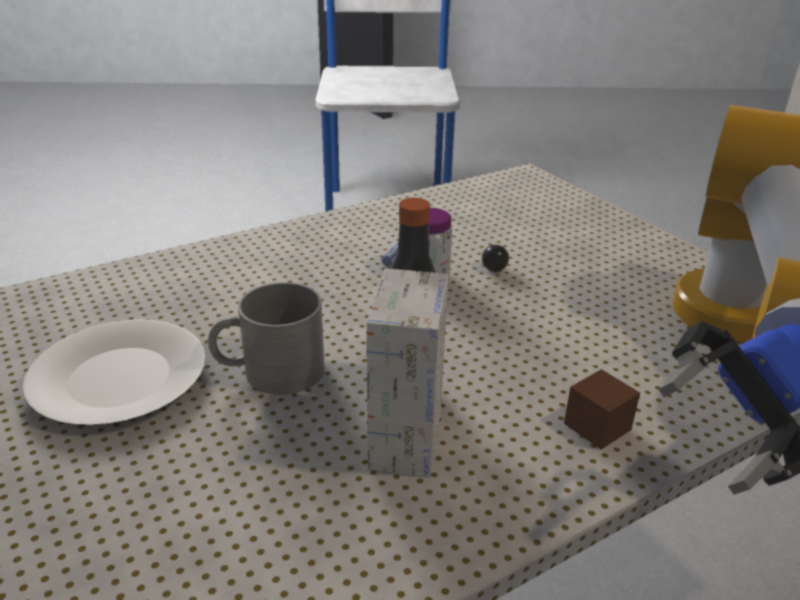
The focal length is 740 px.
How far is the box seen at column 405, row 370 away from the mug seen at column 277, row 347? 7.6in.
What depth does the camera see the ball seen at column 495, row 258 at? 41.4in.
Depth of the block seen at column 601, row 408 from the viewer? 29.4in.
